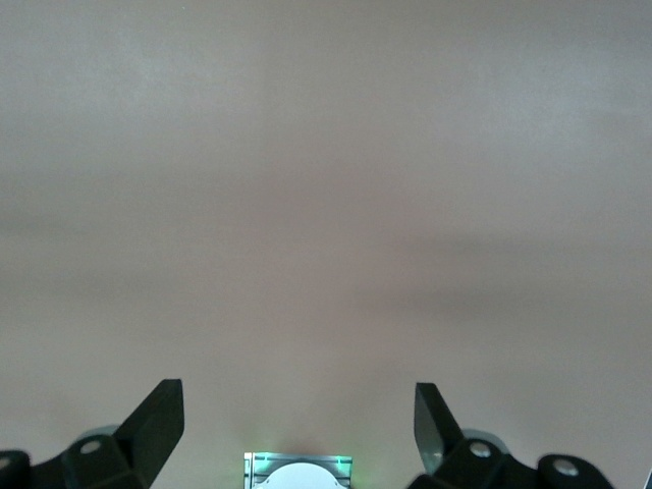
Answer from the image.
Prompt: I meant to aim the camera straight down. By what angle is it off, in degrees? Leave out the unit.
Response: 16

